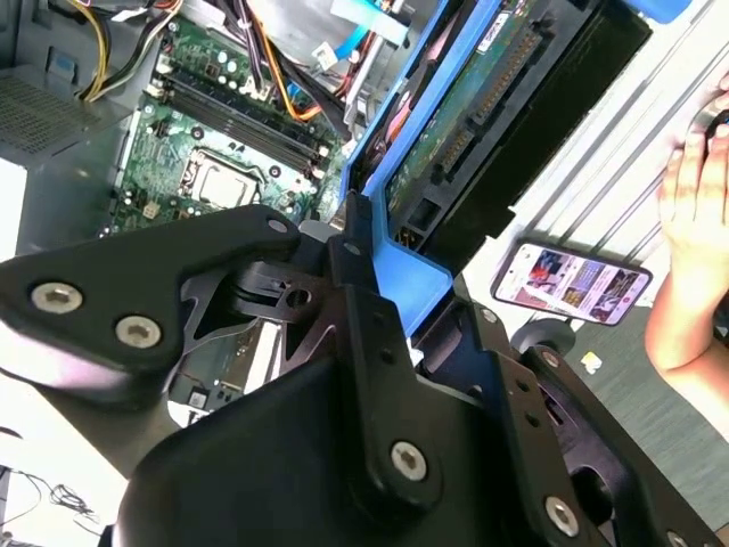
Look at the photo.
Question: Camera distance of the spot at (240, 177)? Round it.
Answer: 42cm

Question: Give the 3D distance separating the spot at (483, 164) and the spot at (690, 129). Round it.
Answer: 41cm

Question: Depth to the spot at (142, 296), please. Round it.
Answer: 7cm

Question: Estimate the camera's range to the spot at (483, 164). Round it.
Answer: 12cm

